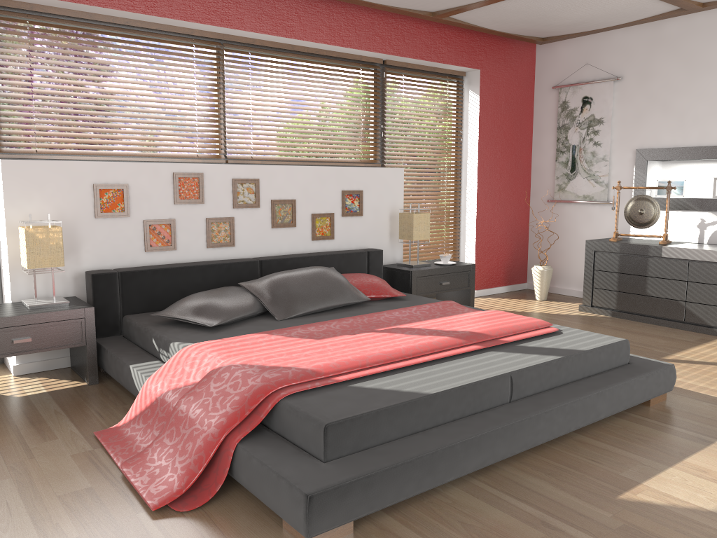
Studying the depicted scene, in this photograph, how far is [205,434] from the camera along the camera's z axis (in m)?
2.20

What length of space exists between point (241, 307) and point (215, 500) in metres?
1.46

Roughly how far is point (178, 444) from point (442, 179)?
158 inches

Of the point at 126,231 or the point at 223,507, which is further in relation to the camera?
the point at 126,231

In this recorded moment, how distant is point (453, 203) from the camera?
590cm

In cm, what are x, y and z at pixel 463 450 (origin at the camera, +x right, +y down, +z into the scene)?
(37, 64, 217)

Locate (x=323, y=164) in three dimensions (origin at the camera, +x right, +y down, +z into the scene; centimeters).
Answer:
(-27, -83, 492)

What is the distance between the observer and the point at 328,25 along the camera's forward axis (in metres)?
4.62

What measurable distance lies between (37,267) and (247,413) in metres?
1.74

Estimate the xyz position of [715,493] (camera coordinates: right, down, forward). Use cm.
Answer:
(125, 79, 218)

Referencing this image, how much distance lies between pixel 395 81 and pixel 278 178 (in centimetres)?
161

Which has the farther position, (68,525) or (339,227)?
(339,227)

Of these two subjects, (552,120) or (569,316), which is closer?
(569,316)

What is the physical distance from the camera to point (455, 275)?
4.97 metres

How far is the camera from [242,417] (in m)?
2.19

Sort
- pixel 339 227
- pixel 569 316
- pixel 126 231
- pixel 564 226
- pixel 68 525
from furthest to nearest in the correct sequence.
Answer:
1. pixel 564 226
2. pixel 569 316
3. pixel 339 227
4. pixel 126 231
5. pixel 68 525

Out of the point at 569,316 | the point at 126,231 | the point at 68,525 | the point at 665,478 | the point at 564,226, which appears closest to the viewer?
the point at 68,525

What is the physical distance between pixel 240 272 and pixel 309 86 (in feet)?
5.36

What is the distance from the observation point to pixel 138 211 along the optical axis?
382cm

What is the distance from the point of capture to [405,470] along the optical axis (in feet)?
6.59

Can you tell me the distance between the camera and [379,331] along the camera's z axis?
3028 millimetres

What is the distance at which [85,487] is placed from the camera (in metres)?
2.21

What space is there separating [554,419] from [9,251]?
295 cm
